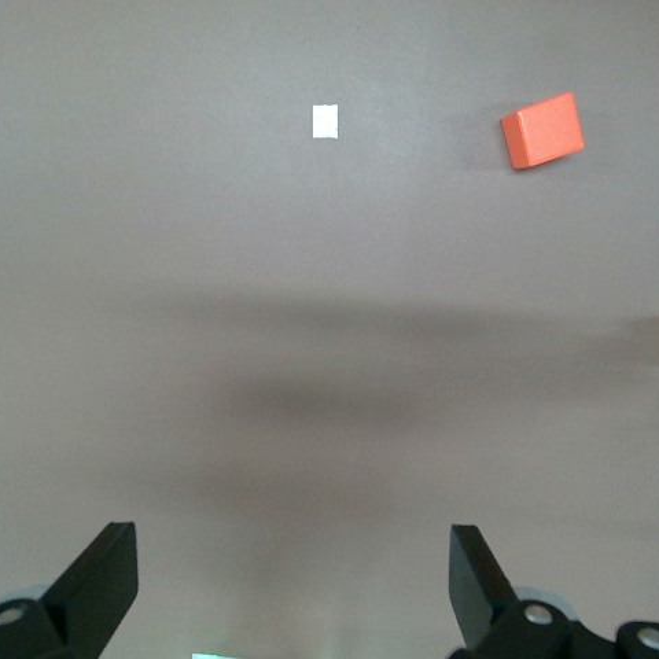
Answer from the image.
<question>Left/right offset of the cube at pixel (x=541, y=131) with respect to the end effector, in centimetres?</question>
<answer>Right: 19.5 centimeters.</answer>
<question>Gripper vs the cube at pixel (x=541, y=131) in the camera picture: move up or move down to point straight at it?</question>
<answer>Up.</answer>
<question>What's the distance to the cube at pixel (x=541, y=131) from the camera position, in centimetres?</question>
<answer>Approx. 45.8 centimeters.</answer>
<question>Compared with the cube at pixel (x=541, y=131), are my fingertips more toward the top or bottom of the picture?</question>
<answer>Bottom.</answer>
